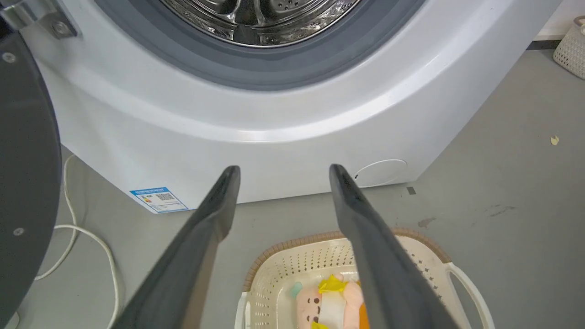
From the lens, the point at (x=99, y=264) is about 46.8 cm away.
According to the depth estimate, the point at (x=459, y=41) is 24.6 cm from the camera.
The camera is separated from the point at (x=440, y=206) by 51.4 cm.
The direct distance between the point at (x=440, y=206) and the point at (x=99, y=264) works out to 77.8 cm.
